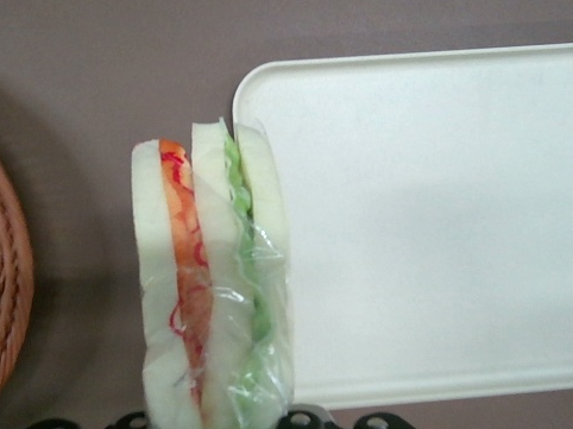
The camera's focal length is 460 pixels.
**Question:** Give the depth of the sandwich at (213, 297) relative to the camera.
**Answer:** approximately 4.6 in

**Question:** Pick the nearer of the spot at (215, 237) and the spot at (413, 202).
**Answer:** the spot at (215, 237)

**Question:** Camera distance of the spot at (207, 111)?
**Answer:** approximately 13.5 in

**Question:** Depth of the spot at (44, 392) from the viewer?
**Answer:** approximately 14.0 in

**Question:** Determine whether the spot at (14, 50) is positioned at a distance of less than 6 in from the camera. Answer yes or no.
**Answer:** no

**Question:** Range to the spot at (497, 271)?
**Answer:** approximately 14.1 in

**Question:** Need depth of the spot at (80, 168) from the camera.
**Answer:** approximately 13.4 in

